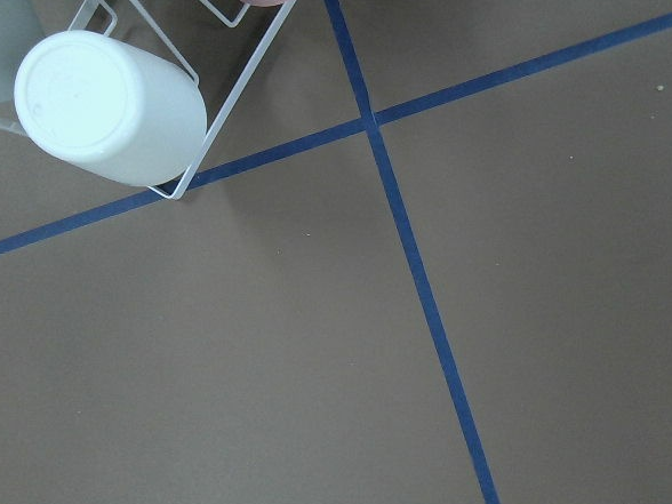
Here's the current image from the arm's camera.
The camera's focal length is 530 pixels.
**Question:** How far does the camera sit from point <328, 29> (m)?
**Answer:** 0.383 metres.

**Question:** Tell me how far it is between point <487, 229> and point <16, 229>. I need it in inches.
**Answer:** 13.9 inches.

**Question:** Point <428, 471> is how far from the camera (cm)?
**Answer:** 38.7 centimetres.

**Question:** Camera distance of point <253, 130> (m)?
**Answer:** 0.390 metres.

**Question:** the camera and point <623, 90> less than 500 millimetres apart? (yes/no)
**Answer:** Yes.

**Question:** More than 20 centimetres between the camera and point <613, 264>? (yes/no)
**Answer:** Yes.

